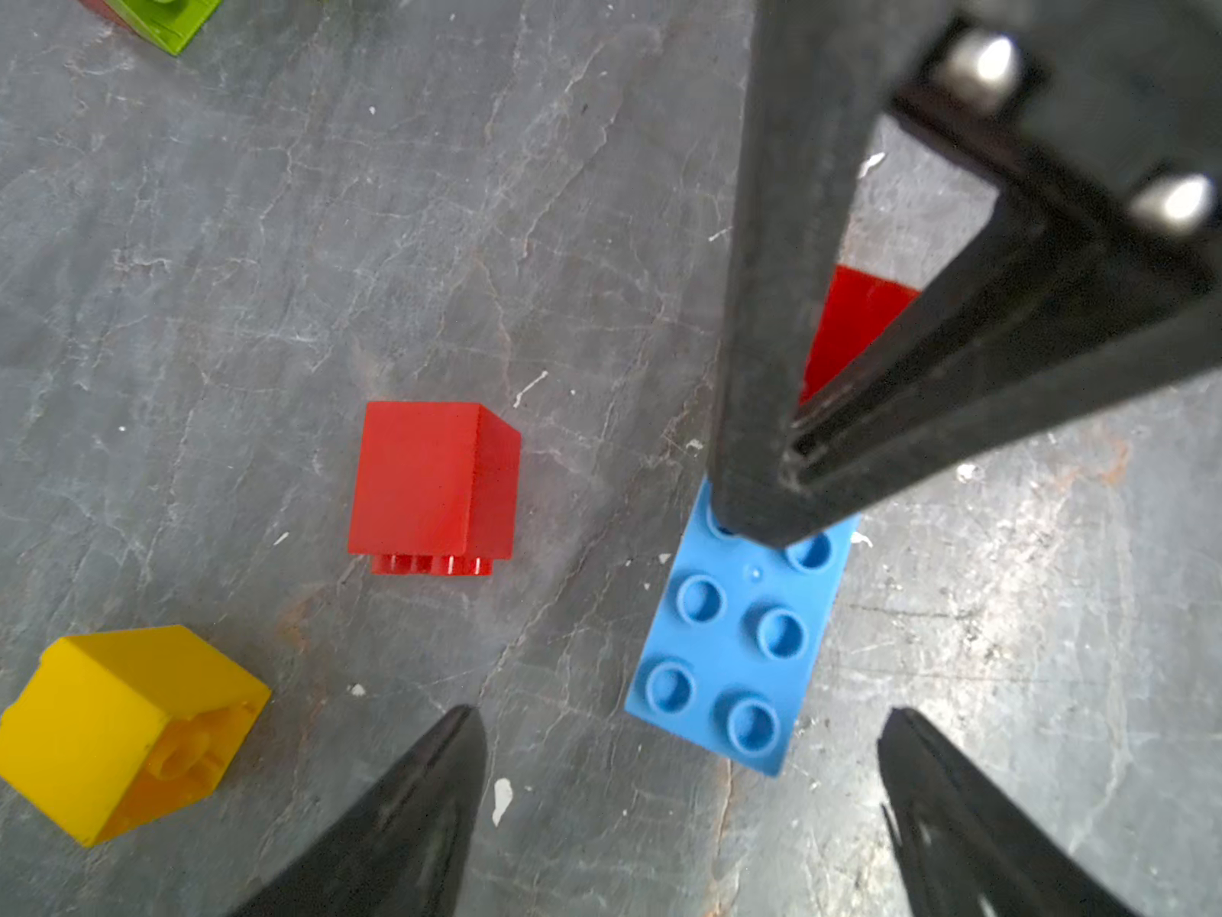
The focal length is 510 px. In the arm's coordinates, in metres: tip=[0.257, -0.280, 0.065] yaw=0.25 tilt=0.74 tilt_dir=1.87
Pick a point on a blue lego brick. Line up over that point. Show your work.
Blue lego brick: pixel (738, 635)
Spot straight below the gripper: (686, 753)
Error right in the picture ~ 0.009 m
Error up in the picture ~ 0.019 m
Picture right, in the arm's axes = (cos(yaw), sin(yaw)) = (cos(0.25), sin(0.25)) = (0.969, 0.247)
Picture up, in the arm's axes = (-sin(yaw), cos(yaw)) = (-0.247, 0.969)
Move = error right * picture right + error up * picture up = 0.009 * (0.969, 0.247) + 0.019 * (-0.247, 0.969) = (0.004, 0.021) m
Target = tip + move = (0.257, -0.280) + (0.004, 0.021) = (0.261, -0.259) m
Length of the move = sqrt(0.004**2 + 0.021**2) = 0.021 m
Lined up before the move (within 0.02 m)? 0.021 >= 0.02, so no
